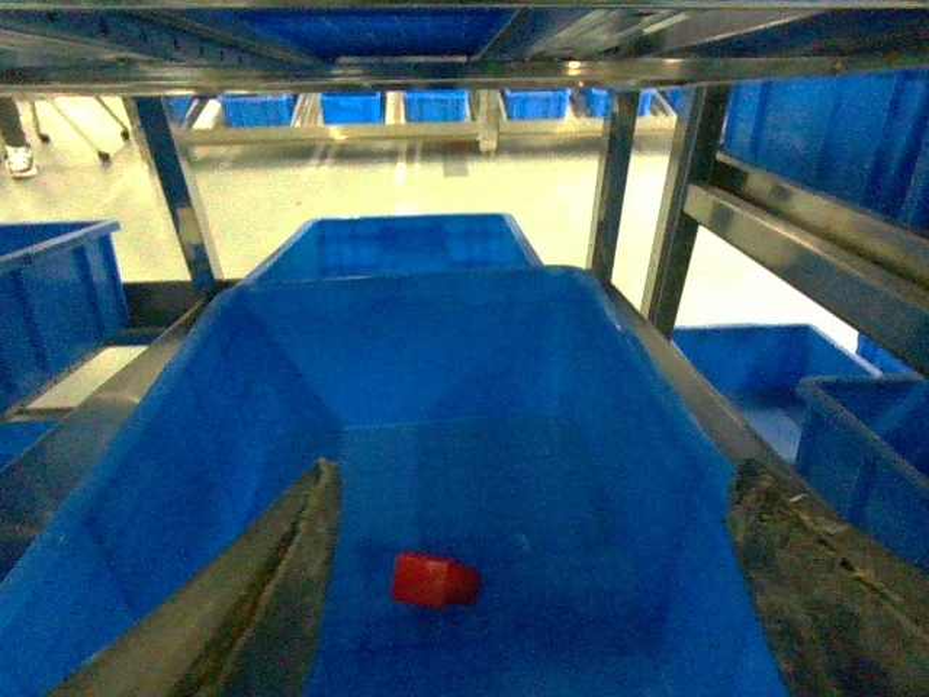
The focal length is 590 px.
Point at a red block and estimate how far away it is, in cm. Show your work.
Pixel: (434, 580)
Edge pixels: (431, 607), (440, 557)
Size in pixels = sqrt((440 - 431)^2 + (607 - 557)^2) = 51 px
Actual size ≈ 3.5 cm
Depth = focal length * actual size / size in pixels = 590 * 3.5 / 51 = 40.5 cm
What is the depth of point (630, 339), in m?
0.42
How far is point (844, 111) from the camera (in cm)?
66.7
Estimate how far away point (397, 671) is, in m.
0.38
